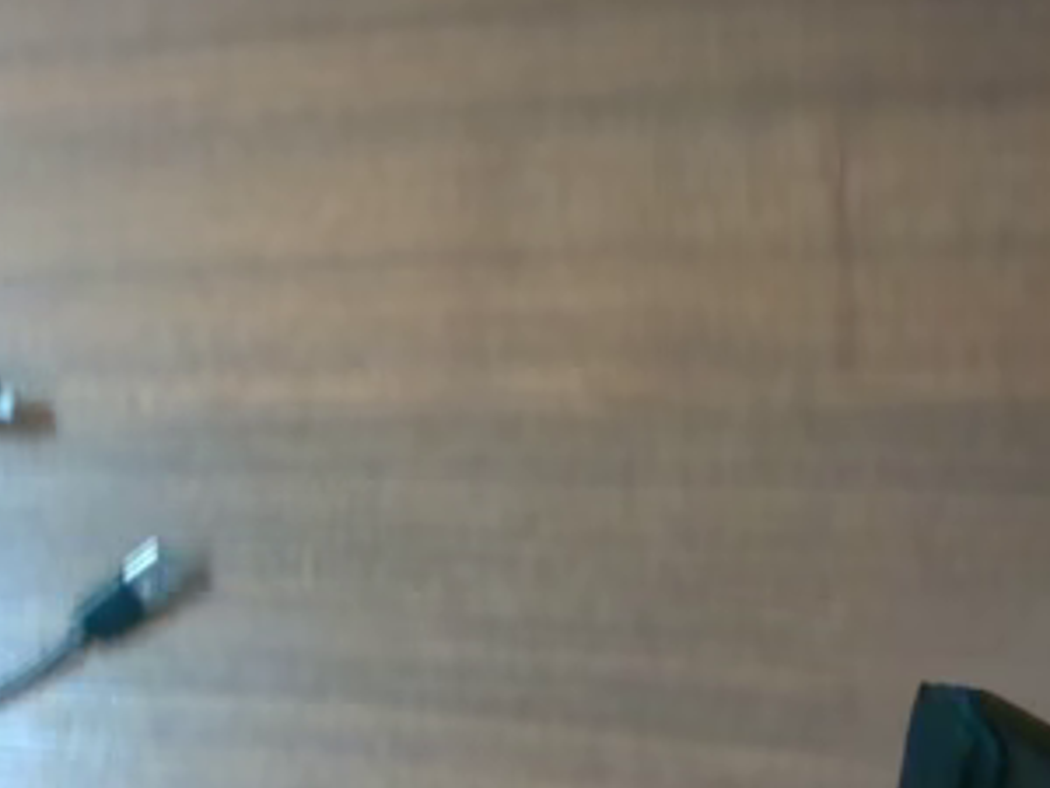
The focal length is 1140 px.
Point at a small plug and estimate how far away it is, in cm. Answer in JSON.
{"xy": [155, 583], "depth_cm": 32.4}
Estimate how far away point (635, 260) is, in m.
0.344
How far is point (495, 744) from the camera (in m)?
0.285
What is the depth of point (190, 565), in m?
0.325
